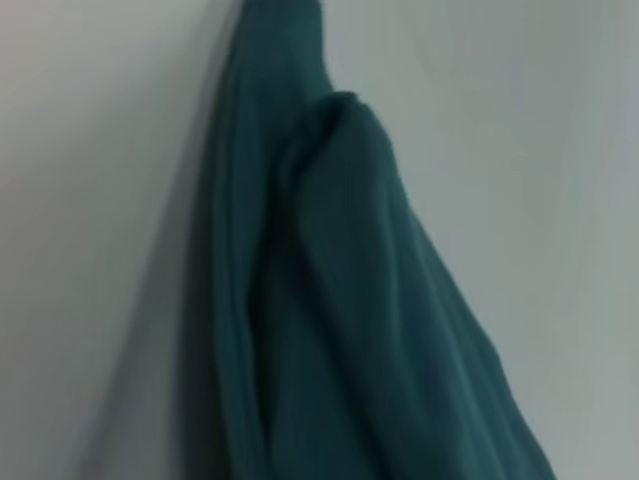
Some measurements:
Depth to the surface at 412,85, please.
About 38.2 cm

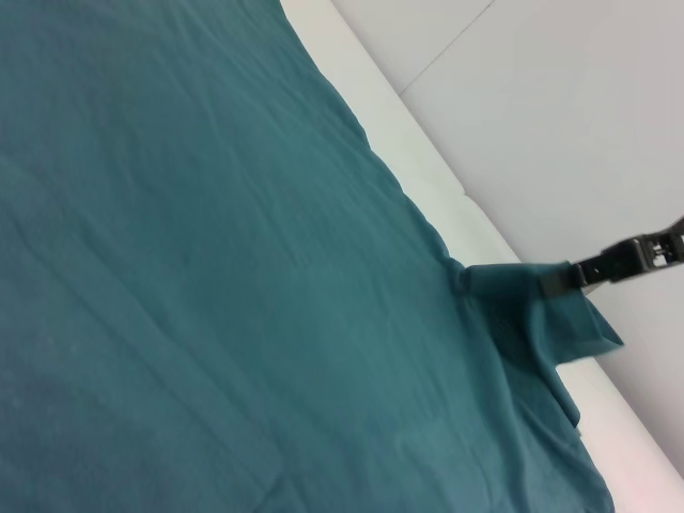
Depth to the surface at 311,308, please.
About 36.8 cm

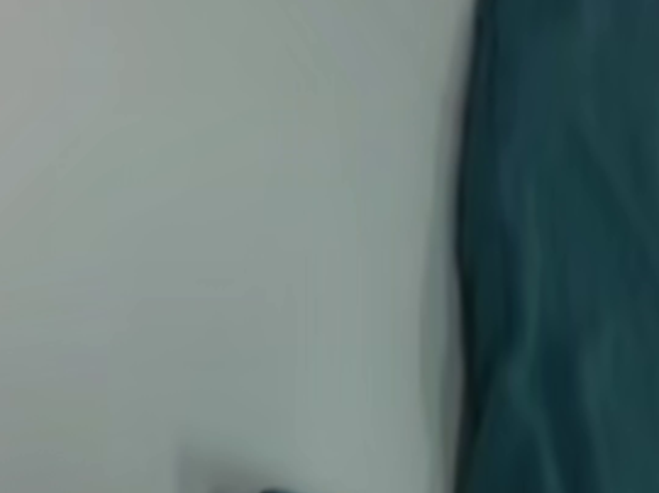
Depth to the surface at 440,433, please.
About 30.5 cm

